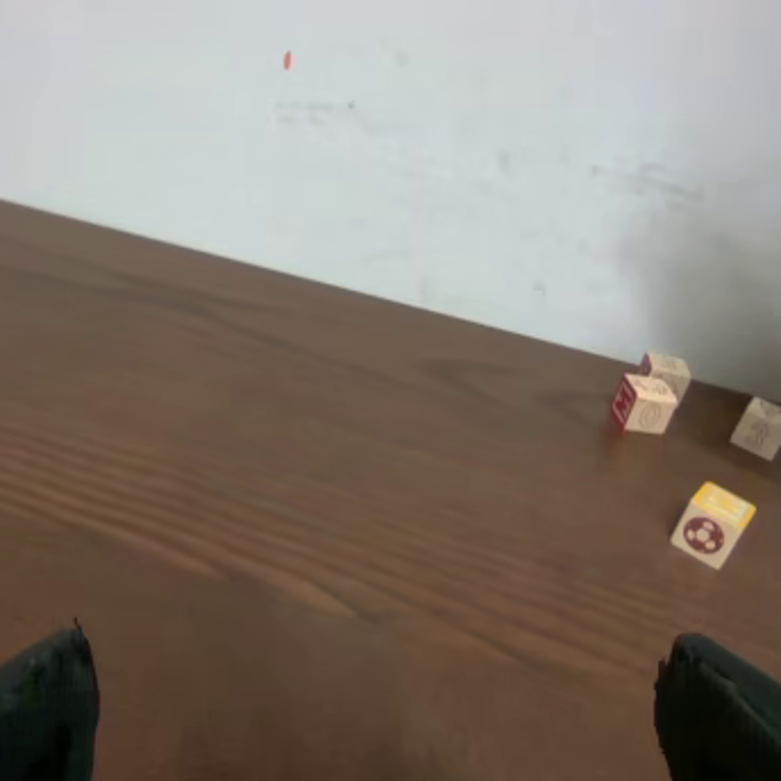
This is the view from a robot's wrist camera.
Find the distance between the block @ (716, 521) and the camera. (Unit: inches) Just the number.

15.5

How wide is the block @ (716, 521), for grasping purposes? (Unit: inches) Just the number.

1.2

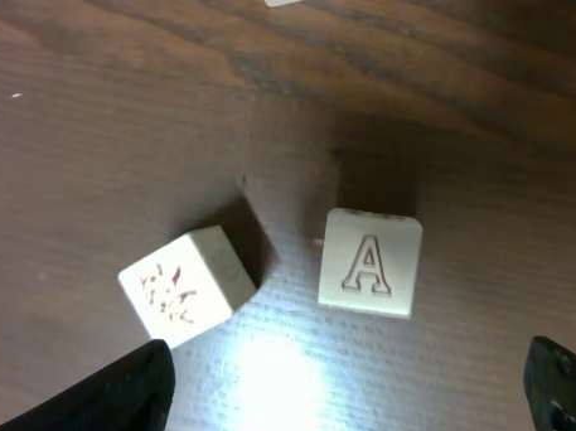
Find the distance between the white block @ (187, 284) and the camera. (Unit: inches) Just the number.

5.2

How wide is the white block @ (187, 284), for grasping purposes? (Unit: inches) Just the number.

1.5

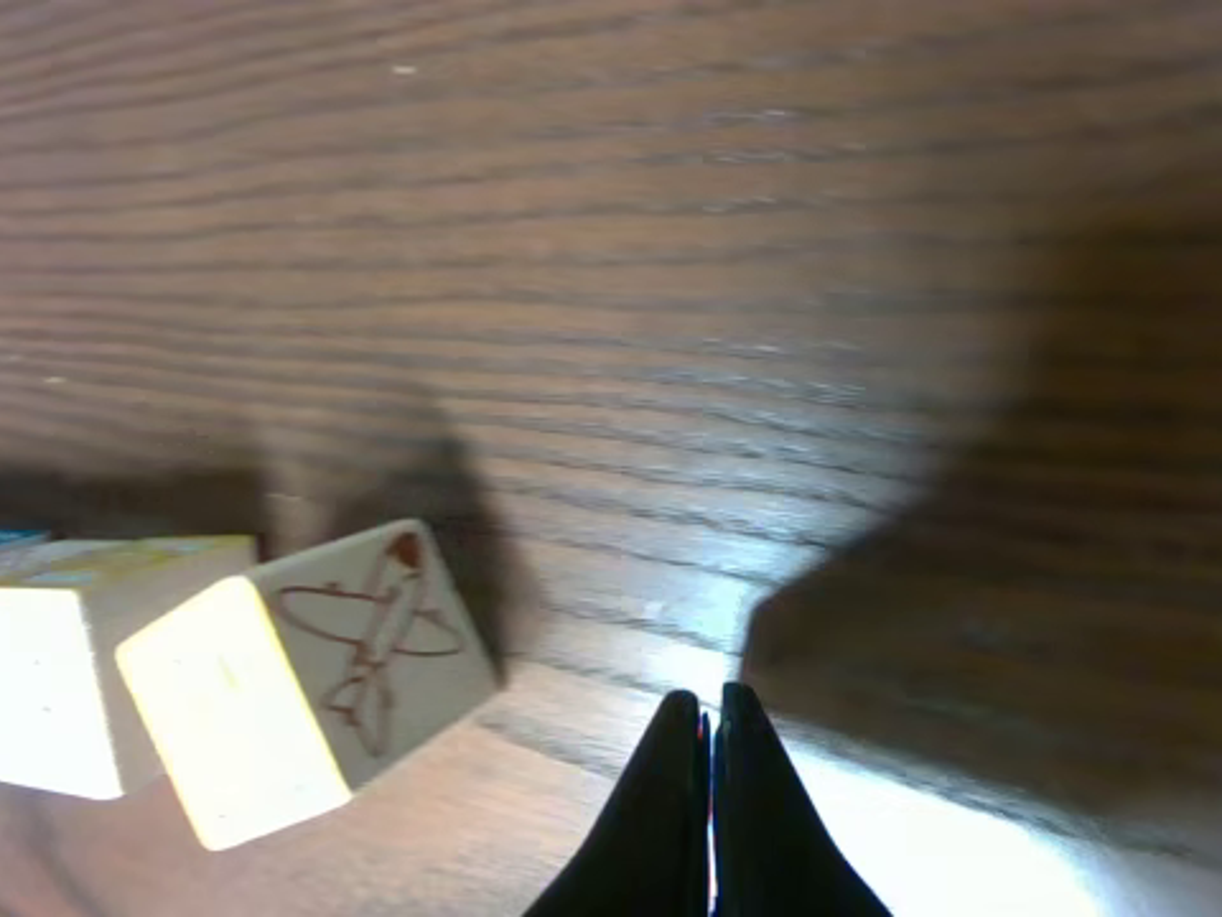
Find the distance between the block @ (309, 666) and the camera. (Unit: inches) Just the number.

3.8

